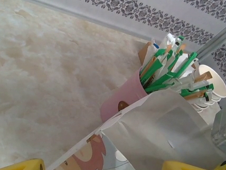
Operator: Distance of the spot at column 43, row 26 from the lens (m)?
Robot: 0.567 meters
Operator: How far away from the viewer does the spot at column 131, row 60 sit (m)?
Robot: 0.692 meters
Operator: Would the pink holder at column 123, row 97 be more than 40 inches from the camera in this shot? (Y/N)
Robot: N
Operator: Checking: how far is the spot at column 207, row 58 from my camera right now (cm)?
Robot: 98.5 centimeters
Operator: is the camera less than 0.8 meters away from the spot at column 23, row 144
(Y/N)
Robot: Y
